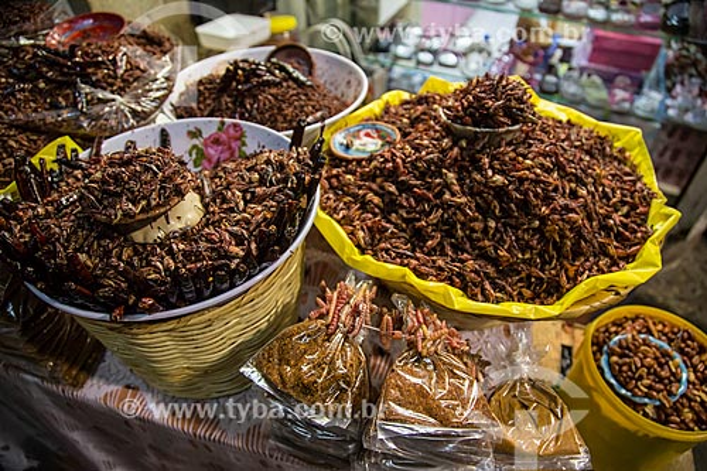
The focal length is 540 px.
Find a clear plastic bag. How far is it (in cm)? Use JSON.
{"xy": [320, 376], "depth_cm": 55.9}
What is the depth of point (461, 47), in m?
1.660
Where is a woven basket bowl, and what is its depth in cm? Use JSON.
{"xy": [207, 323], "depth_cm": 57.2}
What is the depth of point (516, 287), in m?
0.691
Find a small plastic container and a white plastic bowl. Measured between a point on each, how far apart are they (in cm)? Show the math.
Small plastic container: at (234, 31), depth ≈ 123.0 cm
White plastic bowl: at (183, 146), depth ≈ 80.6 cm
Offset in the image plane ≈ 33.1 cm
Depth offset = 123.0 − 80.6 = 42.4 cm
Straight-line distance = √(offset in the image plane² + depth offset²) = √(33.1² + 42.4²) = 53.8 cm
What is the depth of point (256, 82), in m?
0.912
